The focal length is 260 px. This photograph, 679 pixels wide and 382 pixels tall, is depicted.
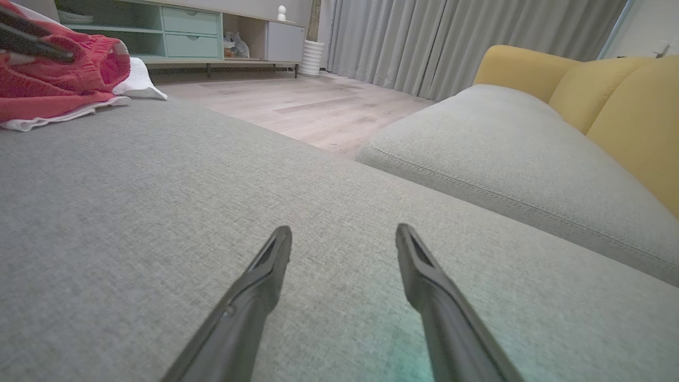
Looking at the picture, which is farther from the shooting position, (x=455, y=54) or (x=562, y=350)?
(x=455, y=54)

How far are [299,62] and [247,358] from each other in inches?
121.52

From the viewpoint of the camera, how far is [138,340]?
0.282 feet

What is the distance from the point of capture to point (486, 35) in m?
2.670

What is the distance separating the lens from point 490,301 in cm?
12.7

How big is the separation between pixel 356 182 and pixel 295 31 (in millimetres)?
2854

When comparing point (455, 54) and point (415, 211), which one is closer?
point (415, 211)

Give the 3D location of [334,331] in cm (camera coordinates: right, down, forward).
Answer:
(-0.2, 4.6, 10.0)

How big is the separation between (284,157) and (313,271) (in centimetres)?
14.4

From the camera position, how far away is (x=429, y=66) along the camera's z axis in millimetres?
3033

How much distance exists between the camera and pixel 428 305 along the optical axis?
73mm

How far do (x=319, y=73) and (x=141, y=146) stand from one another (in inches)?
143.04

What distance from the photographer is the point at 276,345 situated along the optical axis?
0.092 m

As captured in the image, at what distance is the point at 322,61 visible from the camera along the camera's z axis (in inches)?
141.68

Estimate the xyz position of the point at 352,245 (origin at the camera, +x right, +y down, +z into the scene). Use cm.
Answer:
(0.7, 1.8, 14.4)

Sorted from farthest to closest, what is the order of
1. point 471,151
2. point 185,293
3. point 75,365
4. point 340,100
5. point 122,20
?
point 340,100
point 122,20
point 471,151
point 185,293
point 75,365

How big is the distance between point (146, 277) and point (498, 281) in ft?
0.561

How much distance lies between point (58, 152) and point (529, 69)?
271.7 cm

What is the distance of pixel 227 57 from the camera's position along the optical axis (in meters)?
2.120

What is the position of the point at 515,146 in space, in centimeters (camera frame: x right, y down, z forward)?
(32.4, -12.2, 47.7)

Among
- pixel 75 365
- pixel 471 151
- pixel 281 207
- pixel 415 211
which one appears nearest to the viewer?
pixel 75 365

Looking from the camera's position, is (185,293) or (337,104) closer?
(185,293)

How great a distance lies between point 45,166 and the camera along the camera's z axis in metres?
0.160
